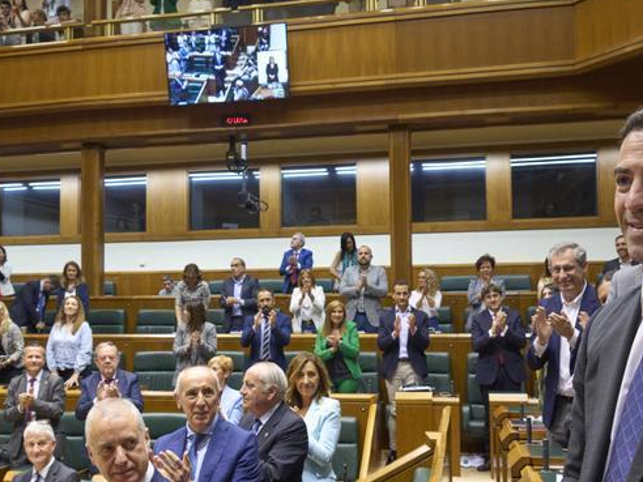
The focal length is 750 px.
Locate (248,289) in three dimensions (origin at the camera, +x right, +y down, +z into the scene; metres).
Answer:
(-0.68, 0.45, 6.87)

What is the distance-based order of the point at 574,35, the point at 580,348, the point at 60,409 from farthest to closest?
the point at 574,35
the point at 60,409
the point at 580,348

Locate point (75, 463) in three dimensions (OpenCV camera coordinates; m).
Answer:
(-1.59, 1.43, 4.69)

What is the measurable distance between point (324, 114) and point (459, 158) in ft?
8.80

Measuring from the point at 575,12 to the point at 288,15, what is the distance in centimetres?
295

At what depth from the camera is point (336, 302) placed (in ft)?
18.2

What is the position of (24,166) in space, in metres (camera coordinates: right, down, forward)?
(-4.46, -1.10, 11.08)

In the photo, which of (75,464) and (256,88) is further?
(256,88)

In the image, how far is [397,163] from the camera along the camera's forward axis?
812cm

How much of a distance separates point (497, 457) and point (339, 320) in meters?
1.53

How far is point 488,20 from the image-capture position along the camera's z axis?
777cm

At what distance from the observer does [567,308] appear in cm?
368

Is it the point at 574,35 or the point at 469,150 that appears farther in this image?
the point at 469,150

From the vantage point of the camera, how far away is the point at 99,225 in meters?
8.73

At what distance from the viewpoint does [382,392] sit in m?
5.75

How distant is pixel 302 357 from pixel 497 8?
5455 mm

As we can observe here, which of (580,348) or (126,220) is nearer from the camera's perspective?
(580,348)

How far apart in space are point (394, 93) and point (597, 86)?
202 centimetres

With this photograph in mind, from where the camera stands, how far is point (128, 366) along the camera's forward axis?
20.7 ft

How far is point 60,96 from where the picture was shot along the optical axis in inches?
338

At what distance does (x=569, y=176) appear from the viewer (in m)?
9.93

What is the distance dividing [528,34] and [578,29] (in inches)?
18.3

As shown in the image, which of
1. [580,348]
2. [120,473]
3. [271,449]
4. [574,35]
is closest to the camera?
[580,348]
